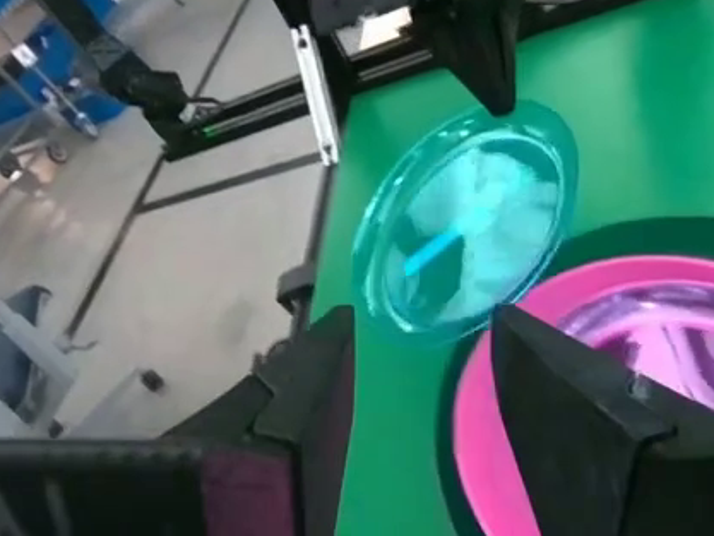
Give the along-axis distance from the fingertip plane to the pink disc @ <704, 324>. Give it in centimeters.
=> The pink disc @ <704, 324>: 15.4 cm.
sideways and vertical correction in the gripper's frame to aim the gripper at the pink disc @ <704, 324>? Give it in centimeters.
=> It's 16.2 cm right and 8.9 cm down in the gripper's frame.
